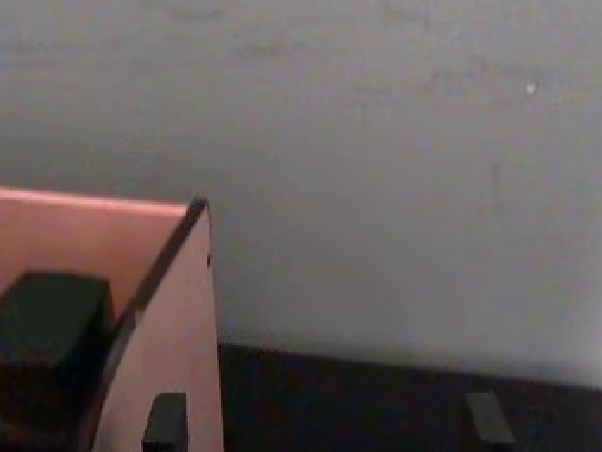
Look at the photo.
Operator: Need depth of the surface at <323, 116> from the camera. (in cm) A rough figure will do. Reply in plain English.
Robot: Looks like 32 centimetres.
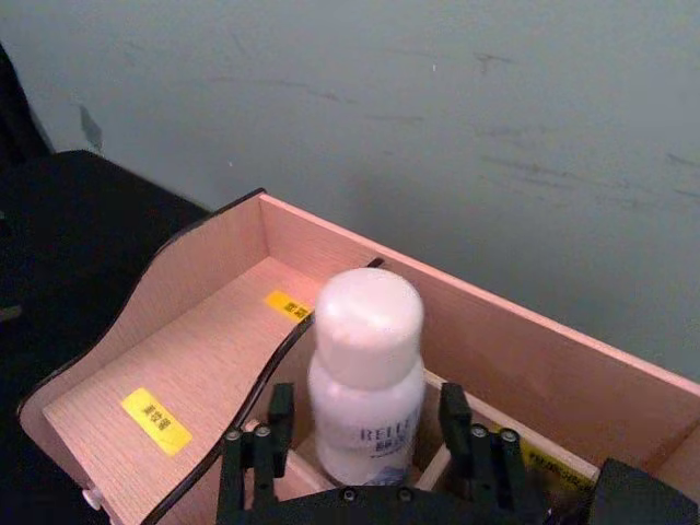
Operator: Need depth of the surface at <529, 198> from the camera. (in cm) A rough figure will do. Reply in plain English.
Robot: Looks like 28 centimetres.
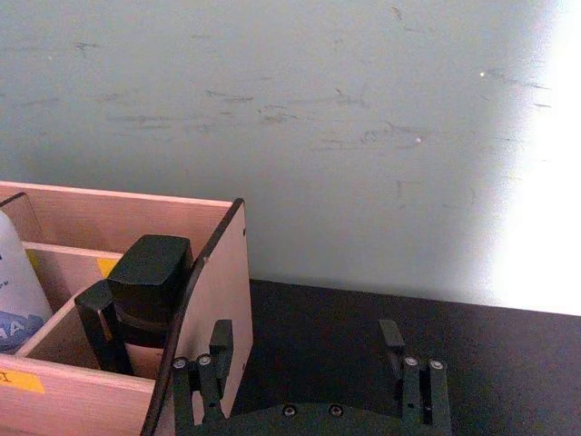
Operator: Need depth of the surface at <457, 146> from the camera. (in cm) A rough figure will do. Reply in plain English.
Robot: Looks like 29 centimetres.
